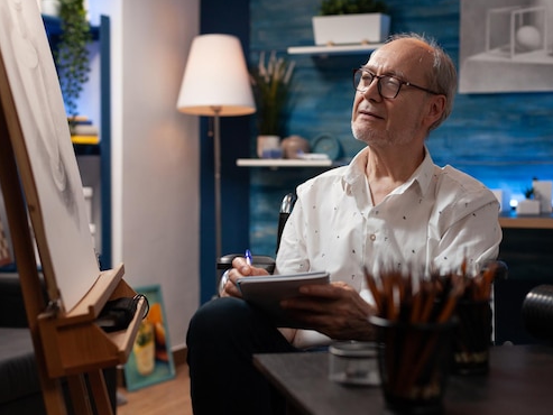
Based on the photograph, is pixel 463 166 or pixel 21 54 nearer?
pixel 21 54

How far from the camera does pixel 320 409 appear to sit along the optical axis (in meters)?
1.05

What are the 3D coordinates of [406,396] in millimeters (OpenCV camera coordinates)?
(161, 234, 1030)

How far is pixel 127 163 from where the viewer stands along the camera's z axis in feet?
13.1

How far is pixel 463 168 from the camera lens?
4.05m

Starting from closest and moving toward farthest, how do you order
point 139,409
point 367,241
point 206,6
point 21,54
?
point 21,54
point 367,241
point 139,409
point 206,6

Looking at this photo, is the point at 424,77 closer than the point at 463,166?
Yes

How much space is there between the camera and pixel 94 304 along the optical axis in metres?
1.52

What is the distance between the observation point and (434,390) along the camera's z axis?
103 centimetres

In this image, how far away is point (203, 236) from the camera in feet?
15.3

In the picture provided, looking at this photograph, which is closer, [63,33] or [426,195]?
[426,195]

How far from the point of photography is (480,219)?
212 centimetres

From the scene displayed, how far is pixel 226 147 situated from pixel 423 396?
363 centimetres

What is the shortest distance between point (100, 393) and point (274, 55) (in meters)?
2.83

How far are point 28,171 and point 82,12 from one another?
256 centimetres

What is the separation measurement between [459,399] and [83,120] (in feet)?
10.3

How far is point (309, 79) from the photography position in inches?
172

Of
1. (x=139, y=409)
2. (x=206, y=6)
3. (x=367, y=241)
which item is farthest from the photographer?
(x=206, y=6)

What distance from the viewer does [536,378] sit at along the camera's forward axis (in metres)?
1.25

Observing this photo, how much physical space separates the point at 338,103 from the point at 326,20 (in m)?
0.46

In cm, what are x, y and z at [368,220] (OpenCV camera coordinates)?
(24, 3, 220)

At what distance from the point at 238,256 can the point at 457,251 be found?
24.1 inches

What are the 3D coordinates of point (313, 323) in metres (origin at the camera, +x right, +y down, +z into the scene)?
(0.08, 0.24, 1.76)
